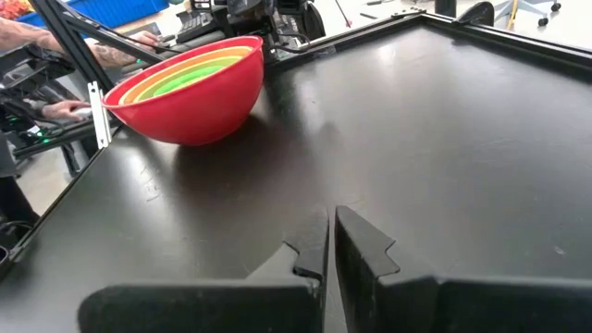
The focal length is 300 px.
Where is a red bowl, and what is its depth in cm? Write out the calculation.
Location: (194, 115)
Edges: (123, 122), (263, 75)
Apparent size = √((263 - 123)² + (122 - 75)²) = 148 px
Real size ≈ 22.0 cm
Distance from the camera = focal length · real size / apparent size = 300 · 22.0 / 148 = 44.6 cm
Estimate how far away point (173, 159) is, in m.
0.477
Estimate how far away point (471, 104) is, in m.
0.363
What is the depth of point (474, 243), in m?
0.218
